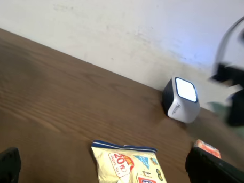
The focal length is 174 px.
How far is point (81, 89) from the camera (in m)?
0.454
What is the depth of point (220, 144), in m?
0.495
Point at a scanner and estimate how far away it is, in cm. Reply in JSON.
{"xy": [181, 100], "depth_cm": 48.1}
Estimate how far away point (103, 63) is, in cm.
60.9
